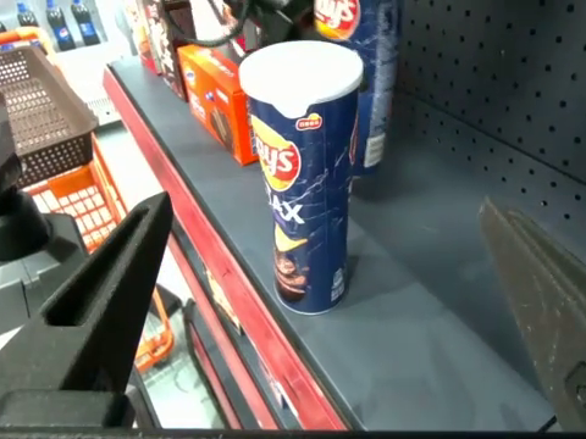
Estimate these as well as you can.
Q: Now find how far the orange shopping cart at pixel column 71, row 189 is from the held can at pixel column 355, row 71. Tell me briefly.
A: About 71.9 centimeters, straight-line.
Q: Depth of the orange shopping cart at pixel column 71, row 189 from the viewer? Tell me briefly.
A: About 76.7 centimeters.
Q: From the camera's point of view, which is nearer: the surface at column 232, row 165 or the held can at pixel column 355, row 71? Tell me briefly.
A: It looks like the held can at pixel column 355, row 71 is nearer.
Q: Which of the surface at column 492, row 390 and the surface at column 413, row 42 is at the front, depth-wise? Tell me briefly.
A: The surface at column 492, row 390 is in front.
Q: Is the surface at column 479, row 53 less than 28 centimeters away from where the picture was taken? Yes or no?
A: no
Q: From this vantage point, how far off is the surface at column 159, row 339? Tell me briefly.
A: That's 122.9 centimeters.
